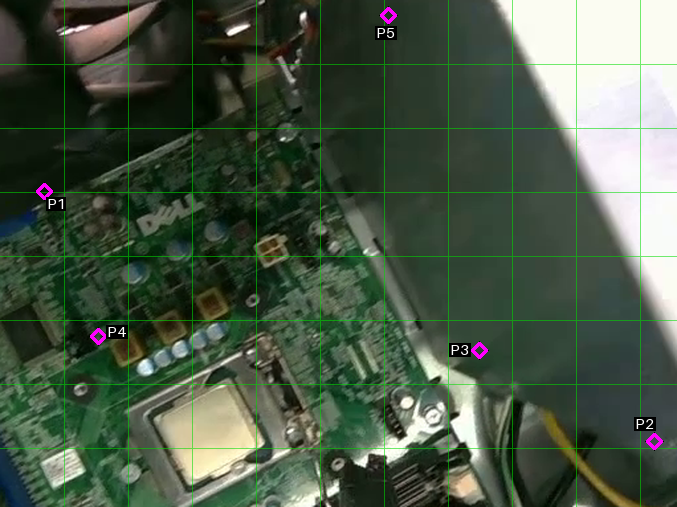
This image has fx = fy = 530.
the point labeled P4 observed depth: 20.4cm.
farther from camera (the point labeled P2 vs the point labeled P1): The point labeled P1.
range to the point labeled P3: 17.0cm.
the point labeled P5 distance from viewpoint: 11.6cm.
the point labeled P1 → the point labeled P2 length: 16.9cm.
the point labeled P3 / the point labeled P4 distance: 14.5cm.
